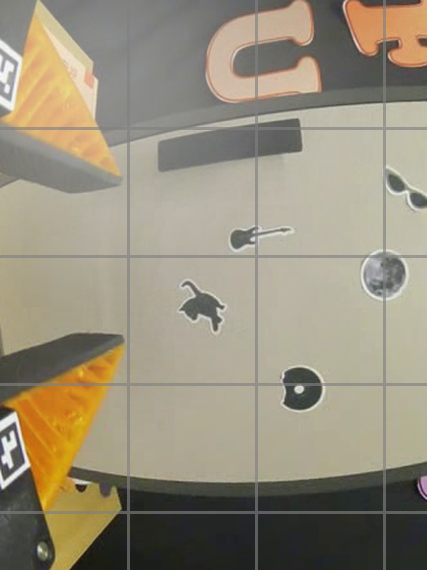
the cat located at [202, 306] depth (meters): 0.385
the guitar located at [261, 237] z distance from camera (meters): 0.370
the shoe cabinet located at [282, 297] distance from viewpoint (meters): 0.368
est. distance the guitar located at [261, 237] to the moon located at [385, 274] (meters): 0.132
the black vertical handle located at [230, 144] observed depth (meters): 0.360
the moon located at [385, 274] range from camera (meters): 0.345
